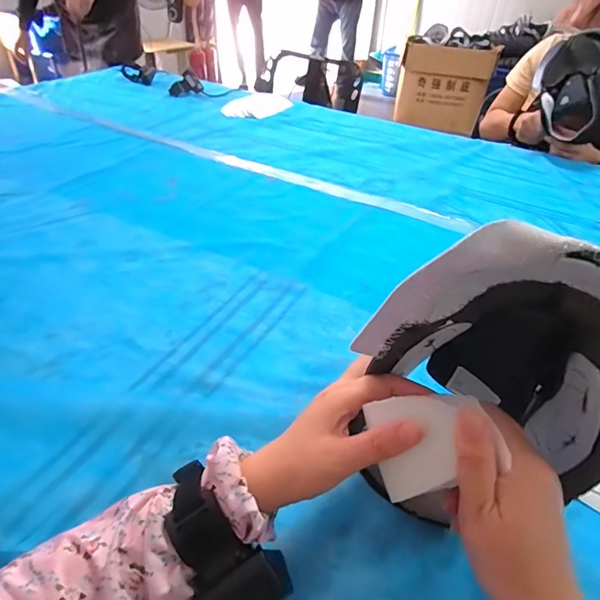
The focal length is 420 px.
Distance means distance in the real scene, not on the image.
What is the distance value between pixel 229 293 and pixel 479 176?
2.127ft

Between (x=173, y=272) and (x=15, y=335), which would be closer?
(x=15, y=335)

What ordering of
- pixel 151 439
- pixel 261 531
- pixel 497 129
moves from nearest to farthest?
pixel 261 531, pixel 151 439, pixel 497 129

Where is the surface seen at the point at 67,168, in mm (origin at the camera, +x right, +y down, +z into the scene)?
(-468, -264, 849)

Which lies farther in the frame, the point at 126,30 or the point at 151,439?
the point at 126,30

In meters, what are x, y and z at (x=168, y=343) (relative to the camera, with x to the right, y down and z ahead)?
(-0.155, 0.052, 0.499)

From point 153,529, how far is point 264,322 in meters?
0.29

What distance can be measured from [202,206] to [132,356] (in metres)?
0.34

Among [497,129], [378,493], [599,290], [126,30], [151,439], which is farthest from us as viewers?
[126,30]

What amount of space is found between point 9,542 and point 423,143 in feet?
3.42

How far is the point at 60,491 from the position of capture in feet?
1.21

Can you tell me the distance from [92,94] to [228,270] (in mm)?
1050

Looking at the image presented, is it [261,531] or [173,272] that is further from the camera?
[173,272]

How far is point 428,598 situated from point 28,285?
0.59 metres

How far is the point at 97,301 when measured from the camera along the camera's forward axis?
55.0 cm

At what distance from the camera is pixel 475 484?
0.23 meters

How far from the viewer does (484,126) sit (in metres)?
1.26

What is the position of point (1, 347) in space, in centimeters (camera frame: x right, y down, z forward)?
(-34.9, 5.6, 49.5)

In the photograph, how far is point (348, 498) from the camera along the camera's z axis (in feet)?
1.21

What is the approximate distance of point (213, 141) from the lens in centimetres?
100.7

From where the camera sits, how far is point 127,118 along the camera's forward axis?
113.9 cm

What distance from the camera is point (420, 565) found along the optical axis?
335 millimetres

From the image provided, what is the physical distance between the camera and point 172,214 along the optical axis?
716 mm
